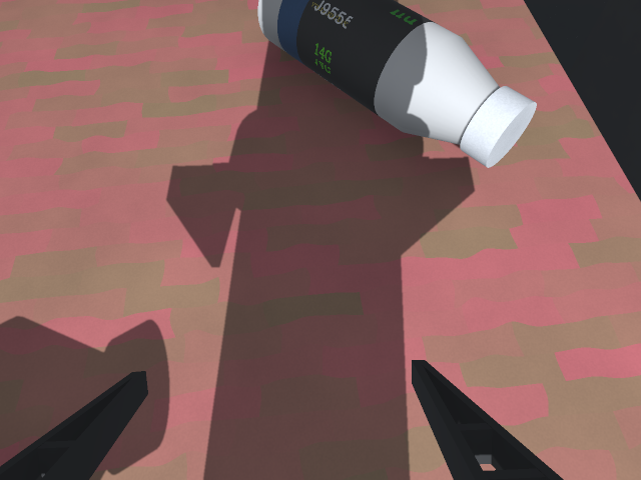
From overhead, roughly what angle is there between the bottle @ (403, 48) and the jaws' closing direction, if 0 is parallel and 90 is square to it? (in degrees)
49
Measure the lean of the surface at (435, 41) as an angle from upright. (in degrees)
86
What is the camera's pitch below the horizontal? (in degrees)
59
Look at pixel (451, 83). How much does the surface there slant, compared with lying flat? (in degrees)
35
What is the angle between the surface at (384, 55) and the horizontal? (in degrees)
44
